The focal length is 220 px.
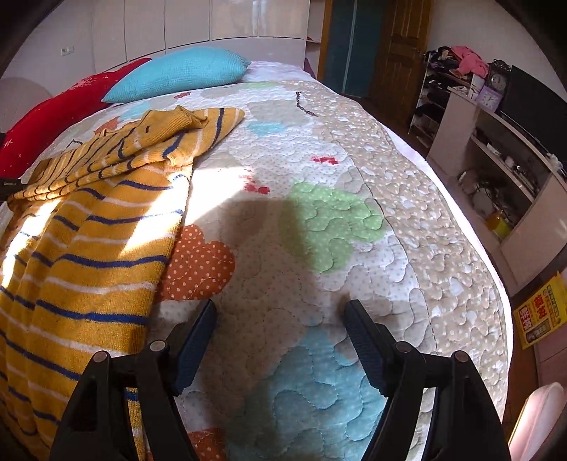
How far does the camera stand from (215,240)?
14.2 cm

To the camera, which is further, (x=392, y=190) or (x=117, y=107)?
(x=117, y=107)

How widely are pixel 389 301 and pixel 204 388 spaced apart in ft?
0.384

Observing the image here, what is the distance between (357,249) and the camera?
0.143 m

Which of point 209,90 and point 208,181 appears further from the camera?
point 209,90

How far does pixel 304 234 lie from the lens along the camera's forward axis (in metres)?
0.148

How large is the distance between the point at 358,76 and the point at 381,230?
3317 mm

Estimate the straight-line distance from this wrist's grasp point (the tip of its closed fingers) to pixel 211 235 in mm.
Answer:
66

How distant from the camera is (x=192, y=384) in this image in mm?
87

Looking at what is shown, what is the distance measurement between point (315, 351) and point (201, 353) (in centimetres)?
5.7

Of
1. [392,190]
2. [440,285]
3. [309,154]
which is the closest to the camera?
[440,285]

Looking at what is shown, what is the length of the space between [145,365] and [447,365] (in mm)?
113

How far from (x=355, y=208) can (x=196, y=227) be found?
124 mm

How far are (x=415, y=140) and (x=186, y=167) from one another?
7.456ft

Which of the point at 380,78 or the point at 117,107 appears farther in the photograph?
the point at 380,78

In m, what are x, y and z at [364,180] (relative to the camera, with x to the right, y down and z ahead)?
(0.081, -0.061, 0.192)

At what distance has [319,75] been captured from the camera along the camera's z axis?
2.083 m

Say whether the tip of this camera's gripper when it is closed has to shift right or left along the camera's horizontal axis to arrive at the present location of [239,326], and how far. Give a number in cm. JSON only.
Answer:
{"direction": "left", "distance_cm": 2.3}

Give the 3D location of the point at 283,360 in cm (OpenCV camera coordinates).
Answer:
(0.2, 5.9, 9.9)

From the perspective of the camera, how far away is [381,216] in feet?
0.542

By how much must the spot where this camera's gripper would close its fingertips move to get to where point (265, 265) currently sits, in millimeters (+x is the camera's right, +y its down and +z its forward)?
(-10, -24, 3)

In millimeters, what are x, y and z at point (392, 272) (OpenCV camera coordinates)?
(76, 19, 132)

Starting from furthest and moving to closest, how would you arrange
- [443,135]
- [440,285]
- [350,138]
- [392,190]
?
[443,135]
[350,138]
[392,190]
[440,285]

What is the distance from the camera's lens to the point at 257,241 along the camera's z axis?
14.3 cm

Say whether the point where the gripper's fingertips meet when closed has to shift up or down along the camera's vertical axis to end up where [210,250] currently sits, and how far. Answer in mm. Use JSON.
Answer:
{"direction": "up", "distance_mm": 33}

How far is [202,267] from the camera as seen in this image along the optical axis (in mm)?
129

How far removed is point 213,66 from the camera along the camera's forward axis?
0.395 meters
